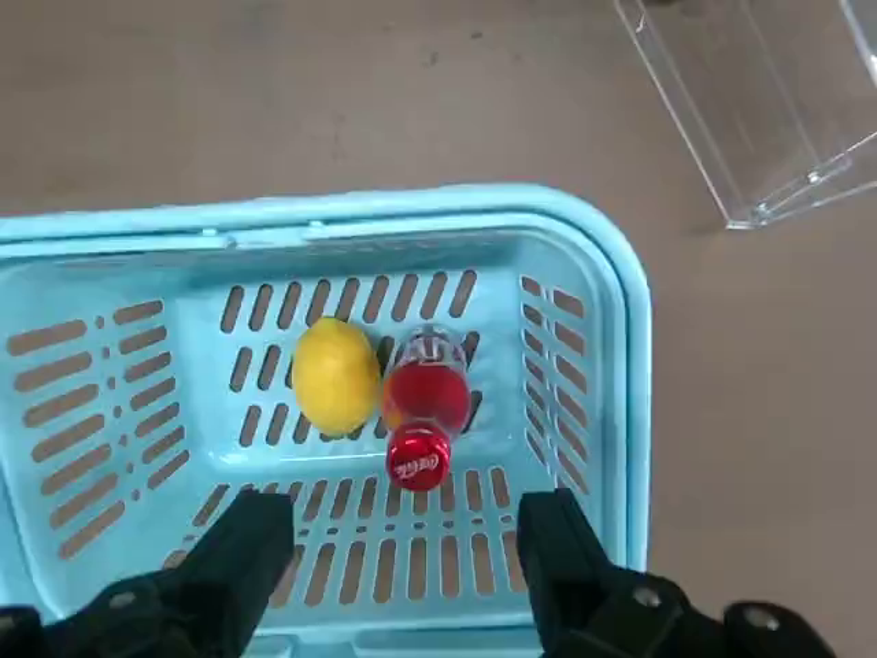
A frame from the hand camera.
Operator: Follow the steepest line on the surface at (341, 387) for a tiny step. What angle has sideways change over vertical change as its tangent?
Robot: 76 degrees
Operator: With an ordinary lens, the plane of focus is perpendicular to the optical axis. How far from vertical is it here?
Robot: 78 degrees
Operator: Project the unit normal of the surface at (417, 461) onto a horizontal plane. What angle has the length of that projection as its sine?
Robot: 10 degrees
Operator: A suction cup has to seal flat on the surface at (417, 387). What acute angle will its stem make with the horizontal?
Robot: 20 degrees
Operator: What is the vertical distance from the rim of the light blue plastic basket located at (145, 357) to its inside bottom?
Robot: 17.8 cm
